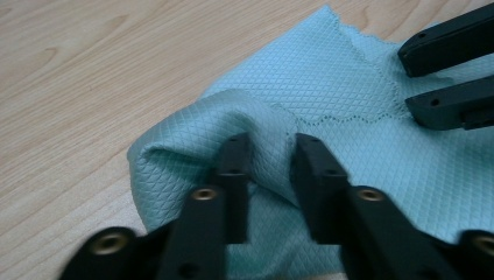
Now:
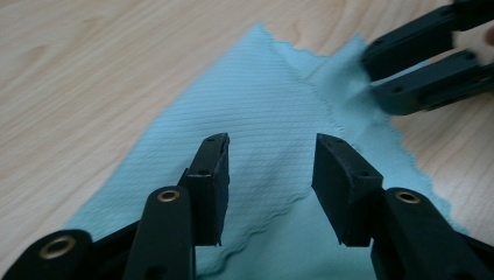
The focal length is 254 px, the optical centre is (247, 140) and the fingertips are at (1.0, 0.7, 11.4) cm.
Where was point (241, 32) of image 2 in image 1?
[307, 13]
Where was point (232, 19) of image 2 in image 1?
[299, 1]
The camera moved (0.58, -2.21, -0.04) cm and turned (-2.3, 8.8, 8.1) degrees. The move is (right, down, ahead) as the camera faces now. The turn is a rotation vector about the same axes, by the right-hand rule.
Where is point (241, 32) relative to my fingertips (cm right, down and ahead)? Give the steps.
In image 1: (307, 13)
Lens distortion: small
Corrected for the turn = (307, 13) rotated by (2.3, -8.8, -8.1) degrees = (249, -2)
Disparity in y = -2 - 32 = -34 px
Pixels from centre = -2 - 140 = -142 px
Depth = (focal length × move down - pixels from centre × move ahead) / disparity = (254 × (-2.21) - (-142) × (-0.04)) / (-34) = (-561.34 - 5.68) / (-34) = -567.02 / (-34) = 16.7 cm
Right of the camera = (x - centre x) × depth / focal length = (241 - 247) × 16.7 / 254 = -0.4 cm
Down from the camera = (y - centre y) × depth / focal length = (32 - 140) × 16.7 / 254 = -7.1 cm
Offset = (right, down, depth) - fingertips = (-0.4, -7.1, 16.7) - (1.0, 0.7, 11.4) = (-1.4, -7.8, 5.3) cm
Between the fingers? no
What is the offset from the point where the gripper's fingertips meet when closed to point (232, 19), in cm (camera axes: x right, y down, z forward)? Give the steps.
In image 1: (299, 1)
Lens distortion: small
Corrected for the turn = (299, 1) rotated by (2.3, -8.8, -8.1) degrees = (239, -14)
Disparity in y = -14 - 19 = -33 px
Pixels from centre = -14 - 140 = -154 px
Depth = (focal length × move down - pixels from centre × move ahead) / disparity = (254 × (-2.21) - (-154) × (-0.04)) / (-33) = (-561.34 - 6.16) / (-33) = -567.5 / (-33) = 17.2 cm
Right of the camera = (x - centre x) × depth / focal length = (232 - 247) × 17.2 / 254 = -1.0 cm
Down from the camera = (y - centre y) × depth / focal length = (19 - 140) × 17.2 / 254 = -8.2 cm
Offset = (right, down, depth) - fingertips = (-1.0, -8.2, 17.2) - (1.0, 0.7, 11.4) = (-2.0, -8.9, 5.8) cm
Between the fingers? no
